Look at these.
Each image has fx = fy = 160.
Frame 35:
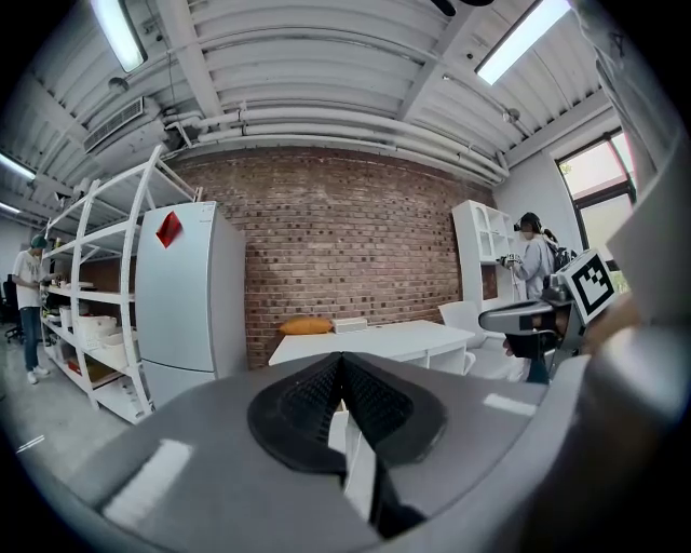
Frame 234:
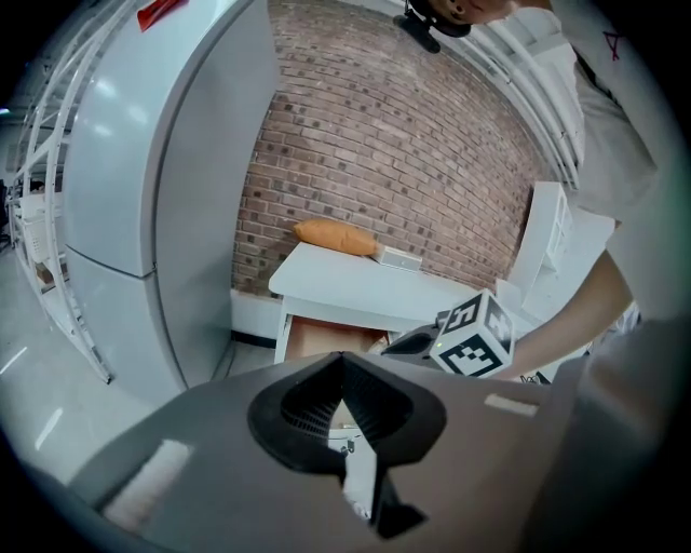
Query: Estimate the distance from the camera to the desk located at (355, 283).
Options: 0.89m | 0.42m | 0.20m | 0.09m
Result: 0.42m
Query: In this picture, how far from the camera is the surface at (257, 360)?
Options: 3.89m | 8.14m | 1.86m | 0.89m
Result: 0.89m
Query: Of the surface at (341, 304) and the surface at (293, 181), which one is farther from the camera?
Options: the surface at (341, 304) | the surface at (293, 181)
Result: the surface at (293, 181)
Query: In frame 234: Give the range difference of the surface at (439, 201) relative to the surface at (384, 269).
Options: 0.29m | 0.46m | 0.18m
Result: 0.18m
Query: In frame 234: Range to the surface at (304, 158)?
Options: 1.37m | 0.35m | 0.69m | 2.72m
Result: 0.69m
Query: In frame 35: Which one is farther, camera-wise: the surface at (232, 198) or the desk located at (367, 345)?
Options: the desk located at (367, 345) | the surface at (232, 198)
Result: the surface at (232, 198)
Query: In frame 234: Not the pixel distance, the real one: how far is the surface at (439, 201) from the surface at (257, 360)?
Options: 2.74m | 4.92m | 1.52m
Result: 1.52m
